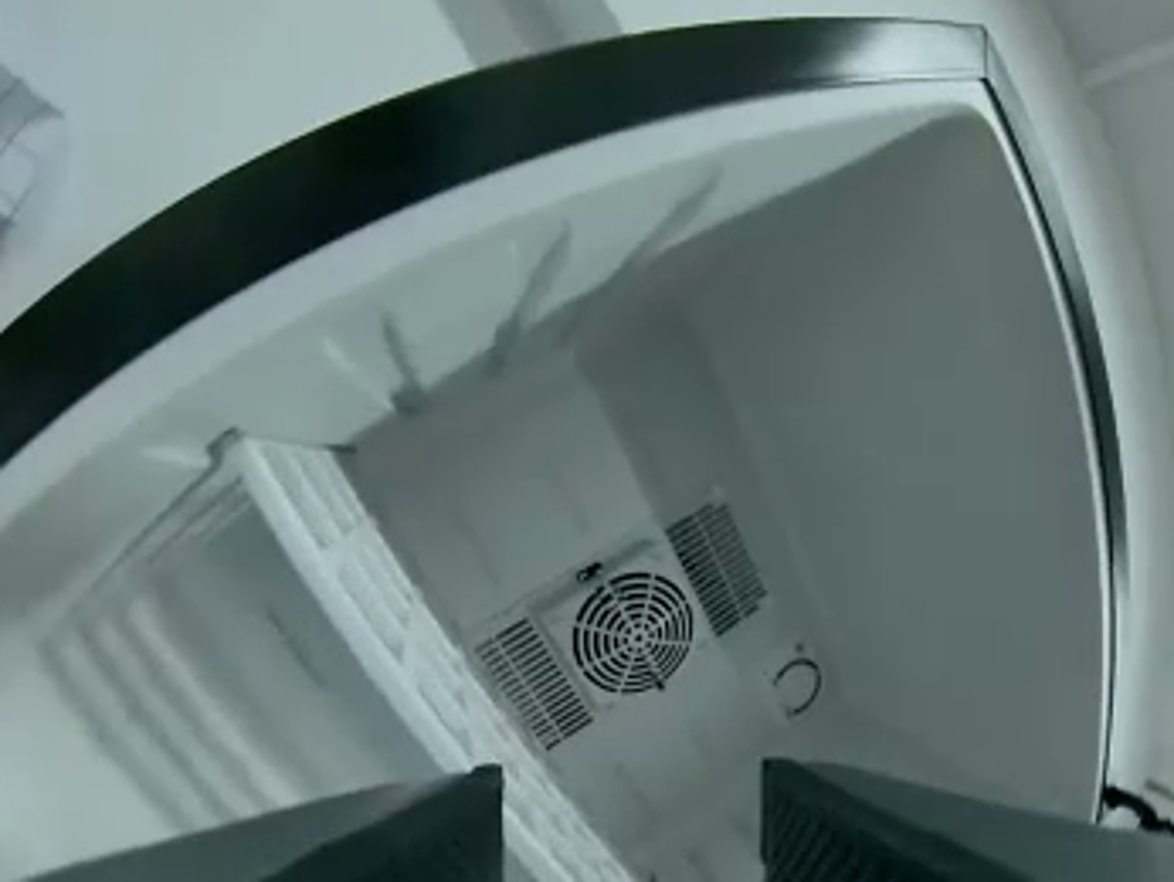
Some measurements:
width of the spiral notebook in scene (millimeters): can't see any spiral notebook
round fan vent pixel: (632, 639)
